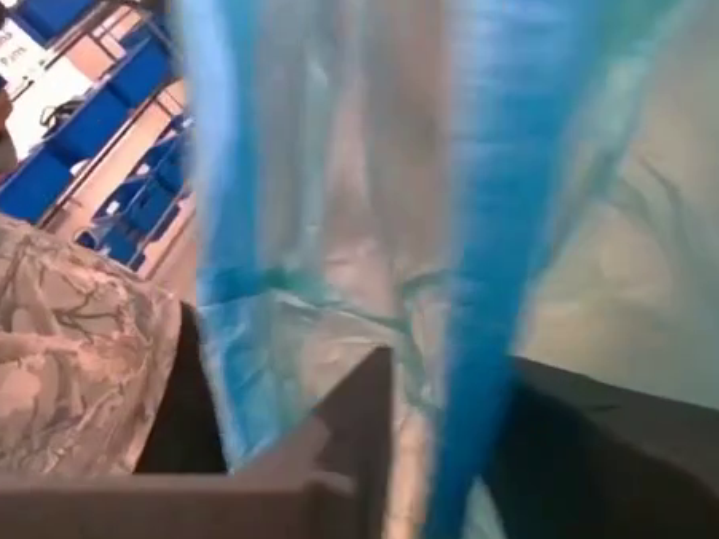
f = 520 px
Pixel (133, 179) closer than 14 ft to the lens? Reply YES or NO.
YES
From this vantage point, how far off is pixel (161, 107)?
11.9 ft
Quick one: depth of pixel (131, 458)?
2.1 ft
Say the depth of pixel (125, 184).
11.0 ft
